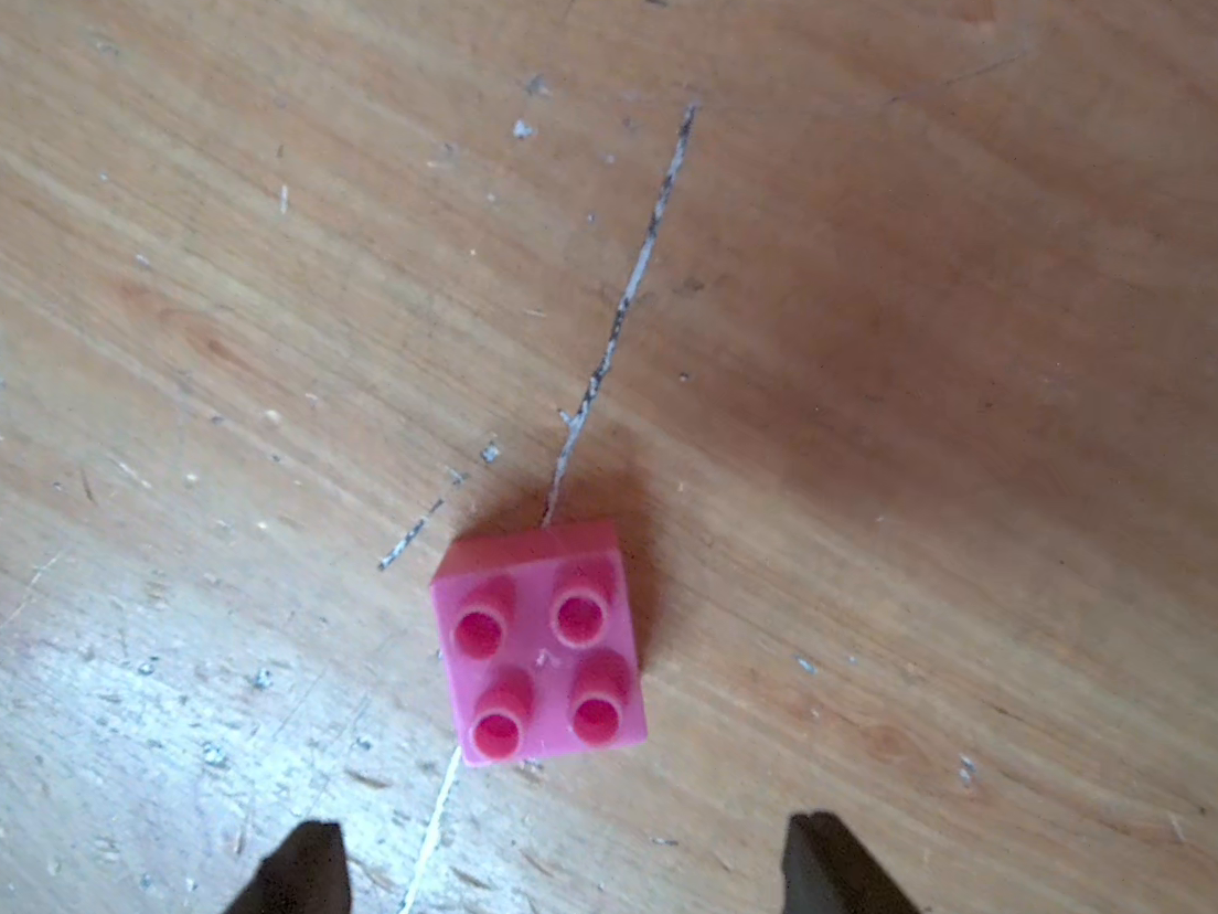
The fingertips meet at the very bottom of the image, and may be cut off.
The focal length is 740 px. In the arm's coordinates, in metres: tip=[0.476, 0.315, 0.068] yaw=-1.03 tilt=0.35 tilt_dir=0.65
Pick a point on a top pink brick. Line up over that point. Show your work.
Top pink brick: pixel (533, 609)
Spot straight below the gripper: (576, 742)
Offset right in the picture ≈ -0.007 m
Offset up in the picture ≈ 0.020 m
Picture right, in the arm's axes = (cos(yaw), sin(yaw)) = (cos(-1.03), sin(-1.03)) = (0.515, -0.857)
Picture up, in the arm's axes = (-sin(yaw), cos(yaw)) = (0.857, 0.515)
Move = offset right × picture right + offset up × picture up = -0.007 × (0.515, -0.857) + 0.020 × (0.857, 0.515) = (0.014, 0.016) m
Target = tip + move = (0.476, 0.315) + (0.014, 0.016) = (0.490, 0.331) m
Distance to move = √(0.014² + 0.016²) = 0.021 m
Lined up before the move (within 0.02 m)? 0.021 ≥ 0.02, so no
